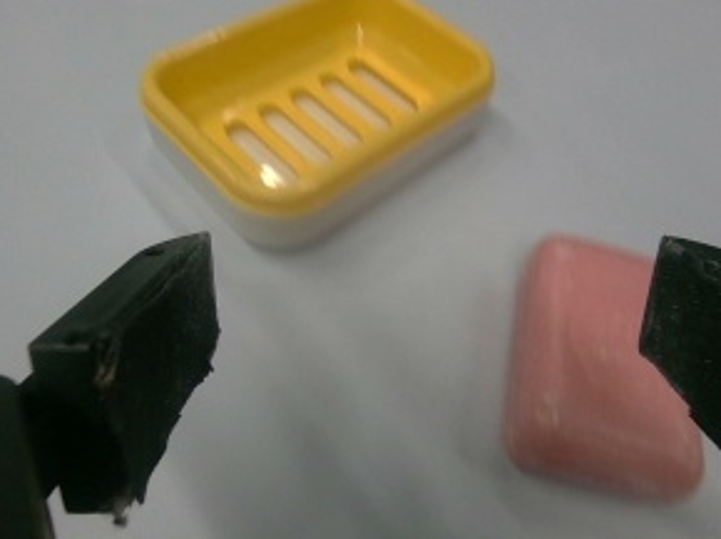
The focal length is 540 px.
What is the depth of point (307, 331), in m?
0.19
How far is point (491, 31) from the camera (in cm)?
30.1
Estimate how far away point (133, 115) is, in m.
0.24
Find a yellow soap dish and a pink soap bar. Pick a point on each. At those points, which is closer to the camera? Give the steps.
Yellow soap dish: pixel (319, 98), depth ≈ 24.0 cm
Pink soap bar: pixel (600, 433), depth ≈ 14.6 cm
Depths: 14.6 < 24.0
Closer to the camera: pink soap bar
